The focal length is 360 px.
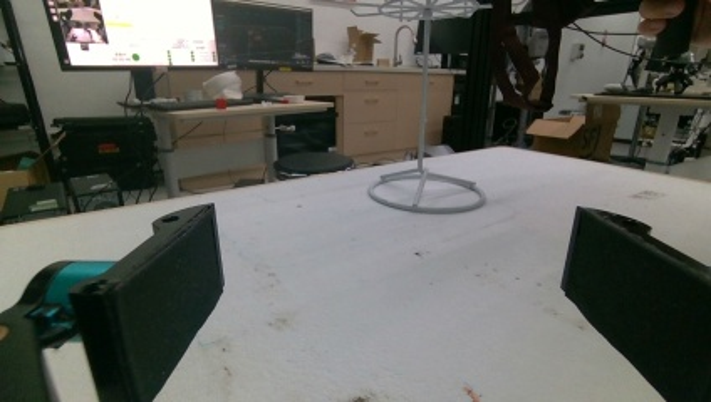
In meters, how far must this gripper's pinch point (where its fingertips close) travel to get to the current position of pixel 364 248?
0.236

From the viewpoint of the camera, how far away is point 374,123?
2.632 m

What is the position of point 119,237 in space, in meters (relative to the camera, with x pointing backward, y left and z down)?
(-0.353, 0.229, 0.036)

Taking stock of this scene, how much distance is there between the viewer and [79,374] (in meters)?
0.200

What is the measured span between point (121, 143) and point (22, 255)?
2.019m

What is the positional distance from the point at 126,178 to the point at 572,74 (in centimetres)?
390.7

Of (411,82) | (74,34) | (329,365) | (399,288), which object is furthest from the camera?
(411,82)

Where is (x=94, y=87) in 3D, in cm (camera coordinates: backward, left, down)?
(-232.6, 167.4, -72.8)

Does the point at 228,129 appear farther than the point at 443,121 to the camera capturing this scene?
No

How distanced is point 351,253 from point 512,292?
13.8 centimetres

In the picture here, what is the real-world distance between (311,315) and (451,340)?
0.093 m

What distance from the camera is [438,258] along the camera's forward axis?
12.91 inches

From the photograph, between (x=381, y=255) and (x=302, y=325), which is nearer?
(x=302, y=325)

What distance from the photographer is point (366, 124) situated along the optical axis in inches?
102.04

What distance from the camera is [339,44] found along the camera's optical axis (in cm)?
280.2

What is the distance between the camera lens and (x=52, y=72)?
221.9 centimetres

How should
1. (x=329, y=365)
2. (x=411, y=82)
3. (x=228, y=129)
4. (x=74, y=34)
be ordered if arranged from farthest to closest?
1. (x=411, y=82)
2. (x=228, y=129)
3. (x=74, y=34)
4. (x=329, y=365)

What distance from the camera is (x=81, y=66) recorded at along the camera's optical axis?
1.253 m

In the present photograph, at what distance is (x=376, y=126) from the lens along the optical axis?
2648 millimetres

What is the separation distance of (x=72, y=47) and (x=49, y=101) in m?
1.383

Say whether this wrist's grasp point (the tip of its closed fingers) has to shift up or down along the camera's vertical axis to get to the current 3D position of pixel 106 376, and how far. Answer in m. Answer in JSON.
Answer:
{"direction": "down", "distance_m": 0.020}

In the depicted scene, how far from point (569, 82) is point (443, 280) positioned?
13.271 feet

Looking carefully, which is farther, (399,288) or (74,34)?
(74,34)

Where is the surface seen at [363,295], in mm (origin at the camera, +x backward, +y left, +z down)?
(-270, -7, 71)

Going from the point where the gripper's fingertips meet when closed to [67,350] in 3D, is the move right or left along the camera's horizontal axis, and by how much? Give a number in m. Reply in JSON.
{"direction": "left", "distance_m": 0.181}

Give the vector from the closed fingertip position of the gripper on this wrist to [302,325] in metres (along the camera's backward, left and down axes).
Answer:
(-0.126, 0.044, 0.076)

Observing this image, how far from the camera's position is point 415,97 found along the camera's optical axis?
2810mm
